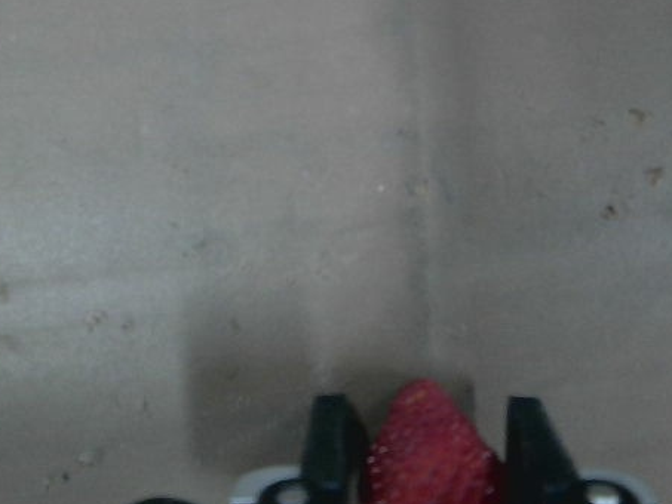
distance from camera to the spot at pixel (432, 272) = 15.9 cm
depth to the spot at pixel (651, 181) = 16.4 cm
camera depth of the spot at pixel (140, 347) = 15.3 cm
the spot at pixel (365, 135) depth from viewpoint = 15.3 cm
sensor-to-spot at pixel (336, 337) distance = 15.8 cm
